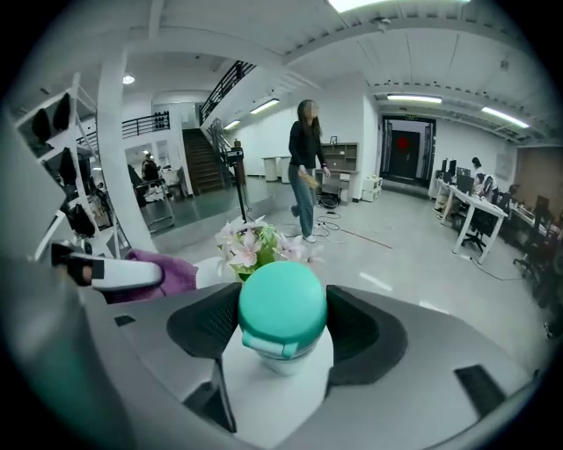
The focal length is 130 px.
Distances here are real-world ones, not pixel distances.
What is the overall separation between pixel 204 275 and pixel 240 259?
0.224 meters

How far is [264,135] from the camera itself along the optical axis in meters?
4.124

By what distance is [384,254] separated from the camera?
1270mm

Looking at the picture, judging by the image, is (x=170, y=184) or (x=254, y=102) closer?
(x=170, y=184)

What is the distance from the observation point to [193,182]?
2.931m

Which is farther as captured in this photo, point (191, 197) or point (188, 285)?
point (191, 197)

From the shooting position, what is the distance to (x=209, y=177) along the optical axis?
3.486 m

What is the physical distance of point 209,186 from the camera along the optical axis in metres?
3.336

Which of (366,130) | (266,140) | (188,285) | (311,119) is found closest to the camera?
(188,285)

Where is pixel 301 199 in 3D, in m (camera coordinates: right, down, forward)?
(0.203, -0.237, 1.471)

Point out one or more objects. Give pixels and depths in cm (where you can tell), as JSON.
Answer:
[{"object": "teal lid", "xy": [282, 308]}, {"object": "person", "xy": [306, 167]}, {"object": "cloth", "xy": [167, 272], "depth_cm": 11.2}]

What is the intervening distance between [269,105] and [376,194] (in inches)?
142.02

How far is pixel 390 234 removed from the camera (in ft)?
5.237

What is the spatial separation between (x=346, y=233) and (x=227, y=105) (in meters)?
4.965

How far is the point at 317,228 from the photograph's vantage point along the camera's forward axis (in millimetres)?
1887

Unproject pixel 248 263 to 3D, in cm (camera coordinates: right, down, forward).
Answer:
(-6.0, 7.4, 21.9)

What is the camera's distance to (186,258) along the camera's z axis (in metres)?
1.353

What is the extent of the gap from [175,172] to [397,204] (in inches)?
212.11
